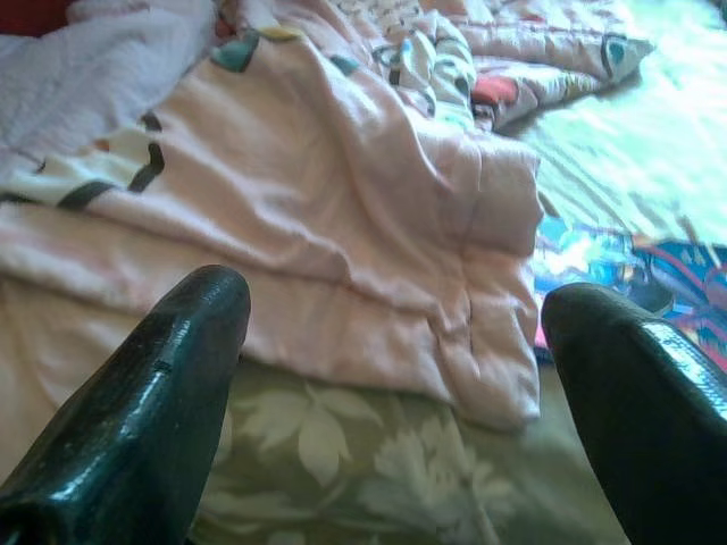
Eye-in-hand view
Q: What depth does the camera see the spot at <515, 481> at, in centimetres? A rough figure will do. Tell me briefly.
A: The spot at <515, 481> appears at a camera distance of 27 cm.
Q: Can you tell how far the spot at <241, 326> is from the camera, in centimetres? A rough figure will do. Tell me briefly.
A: The camera sees the spot at <241, 326> at a depth of 10 cm.
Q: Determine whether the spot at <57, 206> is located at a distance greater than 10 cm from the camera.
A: Yes.
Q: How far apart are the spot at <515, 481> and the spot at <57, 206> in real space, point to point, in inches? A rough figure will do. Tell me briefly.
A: The Euclidean distance from the spot at <515, 481> to the spot at <57, 206> measures 12 in.
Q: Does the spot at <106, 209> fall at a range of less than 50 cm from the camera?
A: Yes.
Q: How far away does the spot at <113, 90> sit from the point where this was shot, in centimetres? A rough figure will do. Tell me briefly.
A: The spot at <113, 90> is at a depth of 36 cm.
